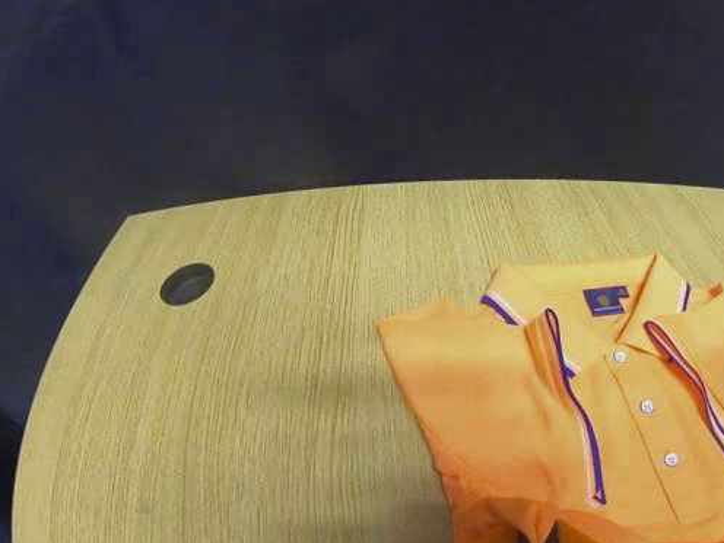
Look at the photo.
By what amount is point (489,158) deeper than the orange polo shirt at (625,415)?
Approx. 21.1 cm
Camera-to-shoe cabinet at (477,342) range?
I can't see the shoe cabinet here.
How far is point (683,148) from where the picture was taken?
Approx. 41.9 cm
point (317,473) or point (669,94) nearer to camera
Point (317,473)
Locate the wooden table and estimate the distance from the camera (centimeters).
(216,457), 28.5 cm
